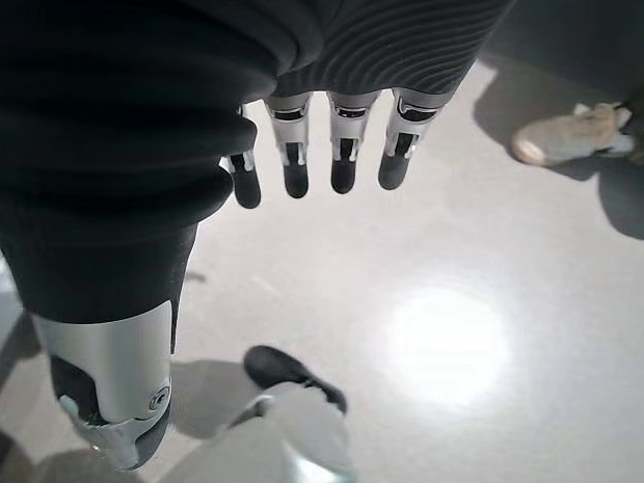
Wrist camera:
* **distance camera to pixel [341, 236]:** 25.4 in.
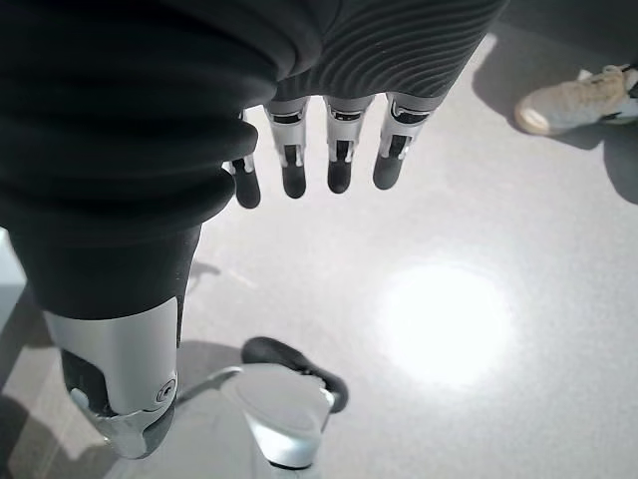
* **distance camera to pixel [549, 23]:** 27.2 in.
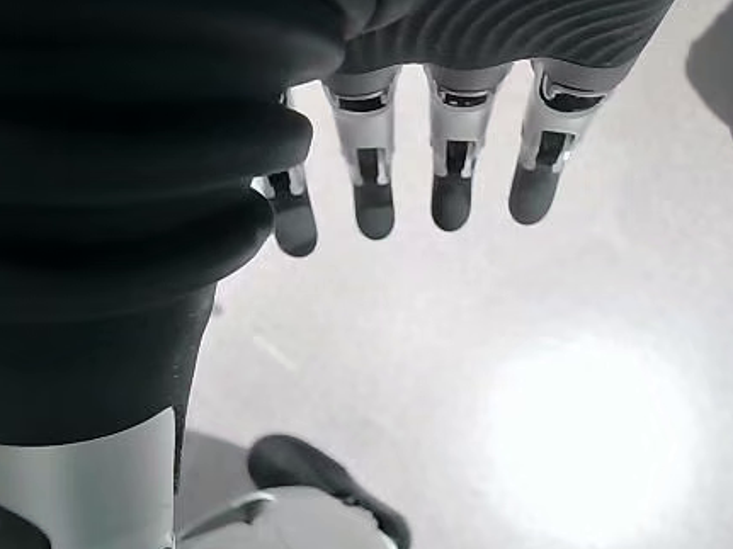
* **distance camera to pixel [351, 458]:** 22.6 in.
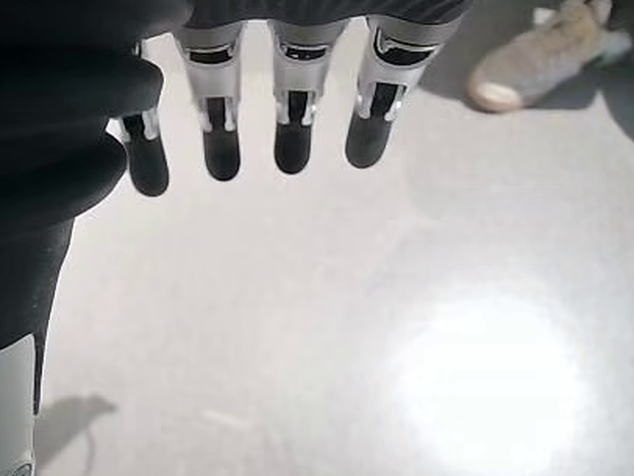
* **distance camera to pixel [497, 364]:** 24.8 in.
